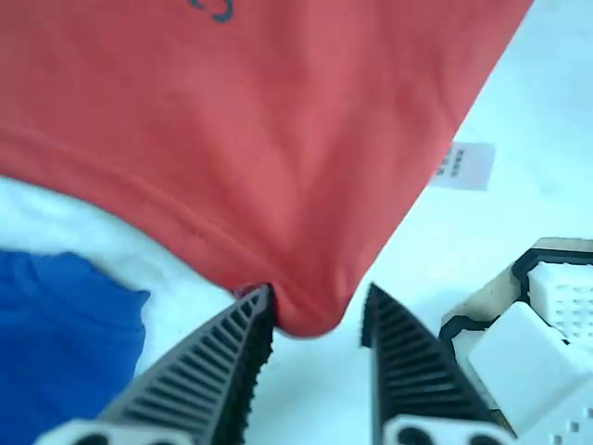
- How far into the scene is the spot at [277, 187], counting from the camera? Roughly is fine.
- 15 centimeters or so.
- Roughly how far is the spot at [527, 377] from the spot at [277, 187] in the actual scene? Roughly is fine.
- Roughly 15 centimeters in a straight line.
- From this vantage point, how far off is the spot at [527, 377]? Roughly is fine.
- Depth: 20 centimeters.
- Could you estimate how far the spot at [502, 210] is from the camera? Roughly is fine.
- The depth is 20 centimeters.
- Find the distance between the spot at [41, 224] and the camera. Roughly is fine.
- Around 17 centimeters.
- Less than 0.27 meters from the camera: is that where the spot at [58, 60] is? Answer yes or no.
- yes
